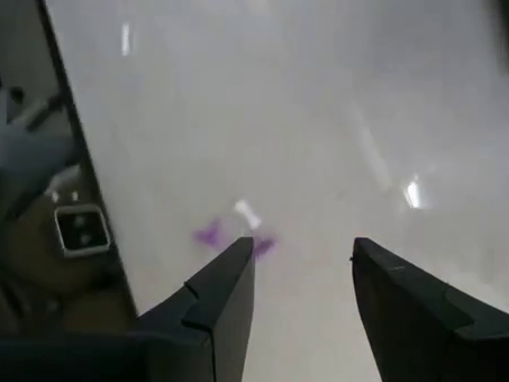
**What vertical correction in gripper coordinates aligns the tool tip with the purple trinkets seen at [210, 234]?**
Down by 7.5 centimeters.

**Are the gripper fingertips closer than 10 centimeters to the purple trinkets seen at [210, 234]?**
Nope.

